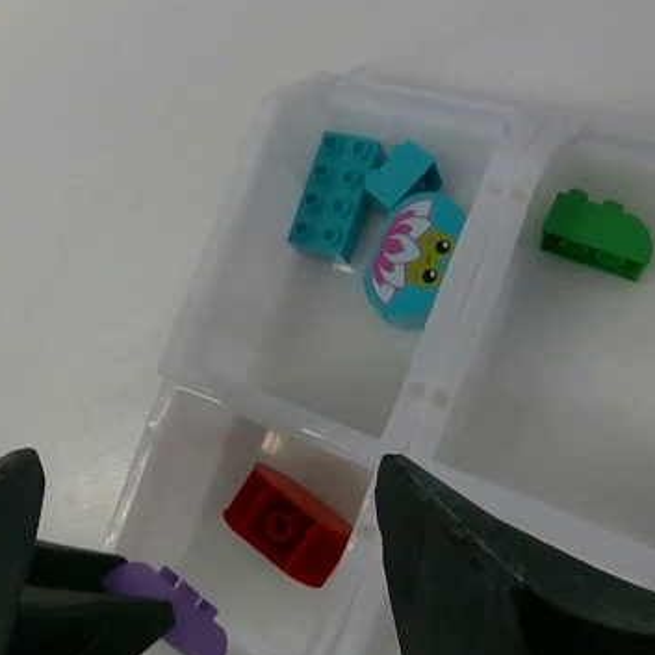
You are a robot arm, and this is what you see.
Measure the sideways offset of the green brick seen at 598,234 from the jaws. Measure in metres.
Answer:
right: 0.165m
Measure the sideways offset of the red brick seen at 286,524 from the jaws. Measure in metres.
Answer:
right: 0.031m
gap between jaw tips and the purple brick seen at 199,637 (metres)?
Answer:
roughly 0.177m
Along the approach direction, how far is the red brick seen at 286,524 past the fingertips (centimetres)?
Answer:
roughly 9.3cm
